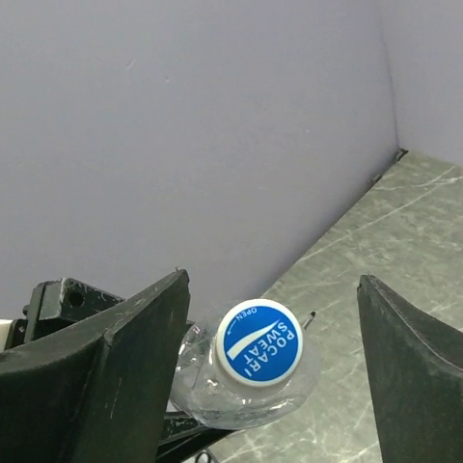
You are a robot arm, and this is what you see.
What is the separation between the fingertips and the bottle cap near 258,340?
Answer:
22 mm
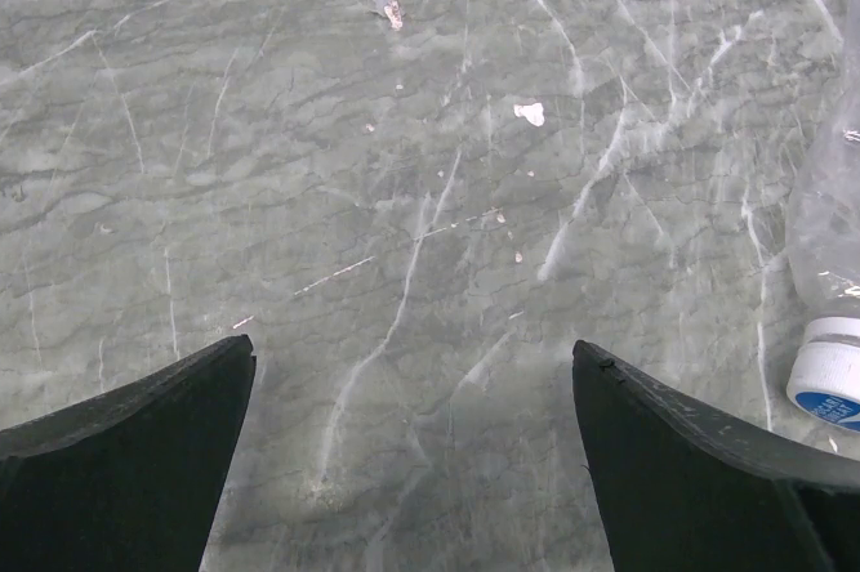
What is the separation between the fingertips and the bottle cap?
Answer:
123 mm
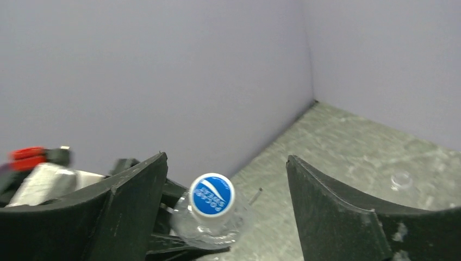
What is the separation between the fingertips and the bottle cap near 212,190?
Answer:
22 mm
